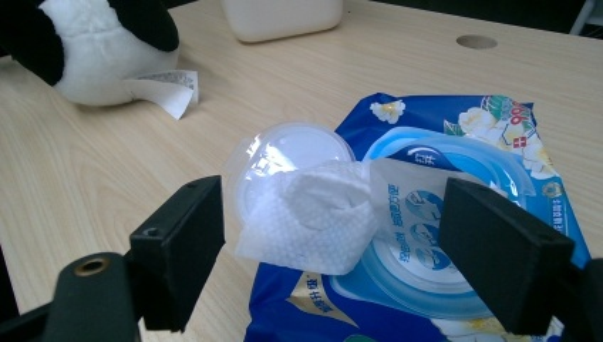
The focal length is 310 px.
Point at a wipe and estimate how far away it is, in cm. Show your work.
Pixel: (310, 223)
Opposite edges: (300, 268), (319, 165)
Size in pixels = √((319 - 300)² + (268 - 165)²) = 105 px
True size ≈ 4.5 cm
Depth = focal length × true size / size in pixels = 310 × 4.5 / 105 = 13.3 cm
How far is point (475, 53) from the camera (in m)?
0.38
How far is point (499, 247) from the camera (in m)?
0.07
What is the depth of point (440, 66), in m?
0.36
